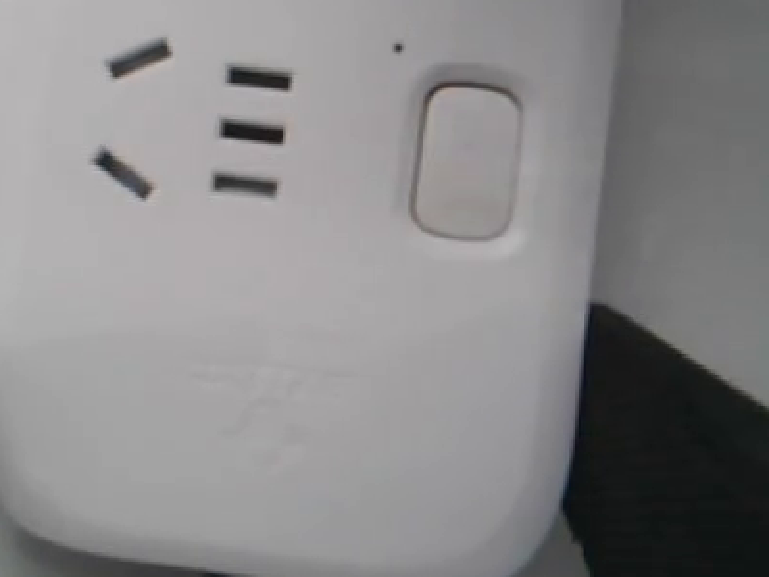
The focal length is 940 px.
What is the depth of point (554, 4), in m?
0.114
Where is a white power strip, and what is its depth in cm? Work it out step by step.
Pixel: (277, 339)
Edge pixels: (36, 114), (597, 179)
Span in the image = √((597 - 36)² + (179 - 114)²) = 565 px
True span ≈ 6.7 cm
Depth = focal length · true span / span in the image = 940 · 6.7 / 565 = 11.1 cm
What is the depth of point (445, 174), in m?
0.112
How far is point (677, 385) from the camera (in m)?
0.099
